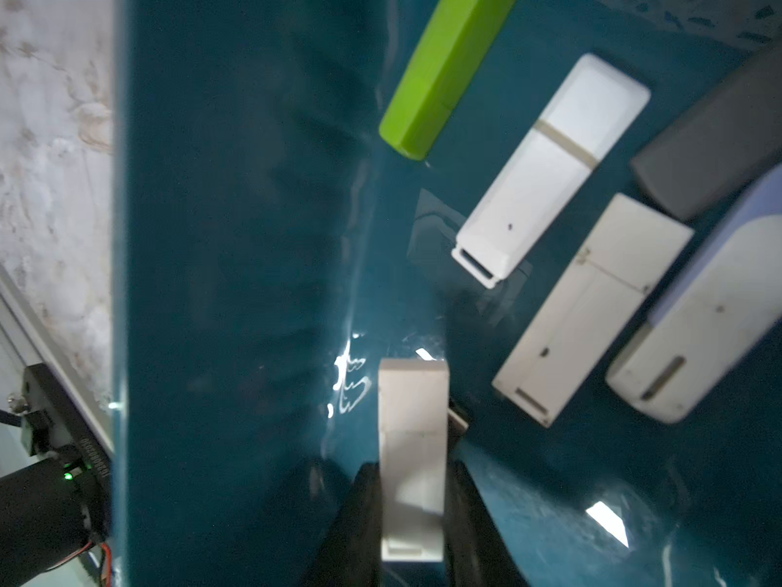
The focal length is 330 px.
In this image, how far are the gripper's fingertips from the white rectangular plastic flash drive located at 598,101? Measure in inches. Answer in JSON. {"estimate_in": 4.0}
